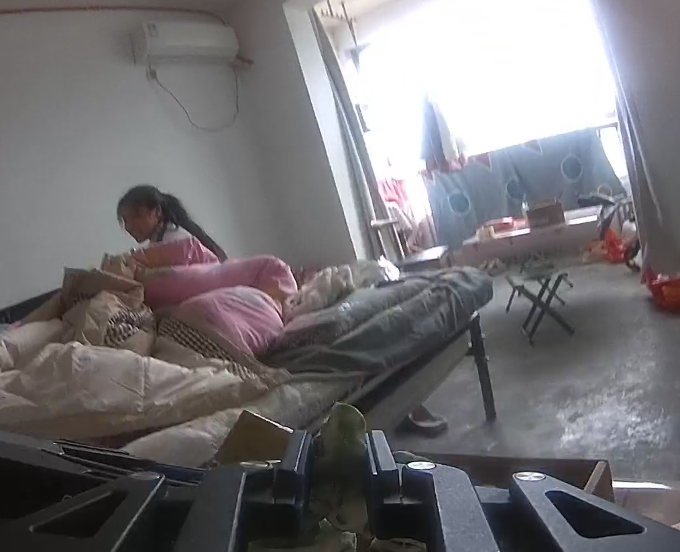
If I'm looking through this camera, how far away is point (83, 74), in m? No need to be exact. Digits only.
2.5
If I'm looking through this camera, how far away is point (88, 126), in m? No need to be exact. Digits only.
2.5
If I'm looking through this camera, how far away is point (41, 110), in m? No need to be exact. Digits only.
2.3
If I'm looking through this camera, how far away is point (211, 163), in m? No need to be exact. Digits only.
3.1
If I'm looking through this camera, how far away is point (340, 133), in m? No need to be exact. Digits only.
3.3
